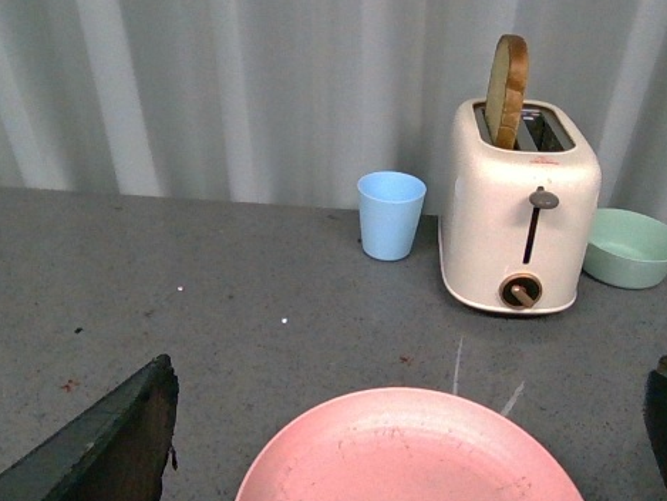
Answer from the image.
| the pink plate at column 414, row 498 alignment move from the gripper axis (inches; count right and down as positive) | 1, 11 |
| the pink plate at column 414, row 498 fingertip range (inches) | 13 |
